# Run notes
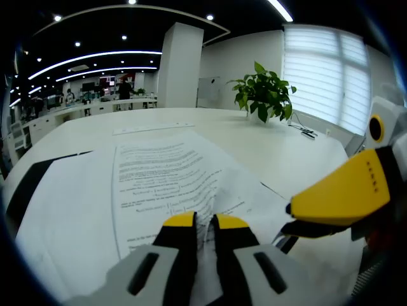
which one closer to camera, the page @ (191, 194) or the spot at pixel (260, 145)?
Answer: the page @ (191, 194)
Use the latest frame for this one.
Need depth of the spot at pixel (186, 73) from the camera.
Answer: approximately 245 centimetres
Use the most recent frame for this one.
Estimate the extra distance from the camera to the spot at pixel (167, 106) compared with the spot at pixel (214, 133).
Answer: approximately 212 centimetres
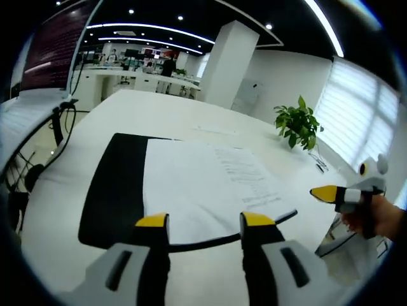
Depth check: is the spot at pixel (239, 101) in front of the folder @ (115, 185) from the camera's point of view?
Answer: nope
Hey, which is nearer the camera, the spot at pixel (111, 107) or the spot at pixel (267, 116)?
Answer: the spot at pixel (111, 107)
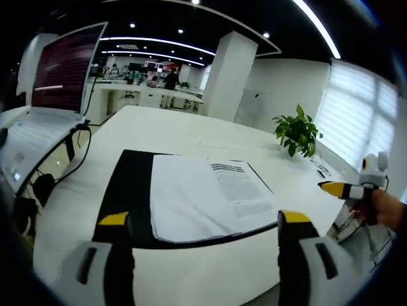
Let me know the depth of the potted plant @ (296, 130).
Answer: approximately 76 centimetres
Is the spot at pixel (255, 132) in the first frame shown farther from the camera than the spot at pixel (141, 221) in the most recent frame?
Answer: yep
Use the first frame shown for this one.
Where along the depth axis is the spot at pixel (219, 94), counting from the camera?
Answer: approximately 306 centimetres
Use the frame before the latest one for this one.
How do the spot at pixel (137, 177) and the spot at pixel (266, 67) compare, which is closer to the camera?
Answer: the spot at pixel (137, 177)
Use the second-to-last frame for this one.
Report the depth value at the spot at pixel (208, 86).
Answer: approximately 258 centimetres
